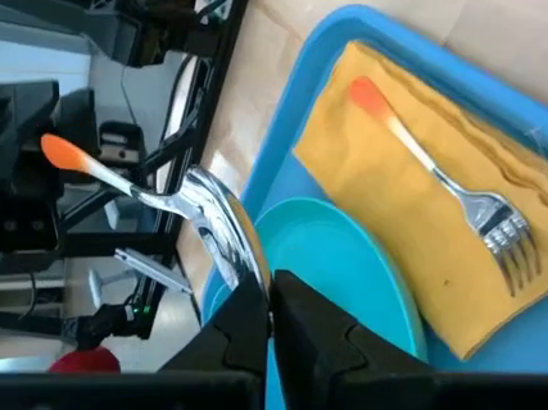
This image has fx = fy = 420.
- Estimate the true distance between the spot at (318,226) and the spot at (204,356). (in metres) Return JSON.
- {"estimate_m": 0.322}
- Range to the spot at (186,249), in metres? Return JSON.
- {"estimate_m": 0.689}
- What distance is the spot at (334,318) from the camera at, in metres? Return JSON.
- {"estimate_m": 0.077}
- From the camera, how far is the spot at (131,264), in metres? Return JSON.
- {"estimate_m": 0.679}
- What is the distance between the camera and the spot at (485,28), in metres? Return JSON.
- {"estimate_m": 0.272}
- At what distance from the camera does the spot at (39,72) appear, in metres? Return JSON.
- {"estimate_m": 4.835}
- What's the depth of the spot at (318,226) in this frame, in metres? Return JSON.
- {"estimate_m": 0.378}
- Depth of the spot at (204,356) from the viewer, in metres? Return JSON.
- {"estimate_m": 0.061}
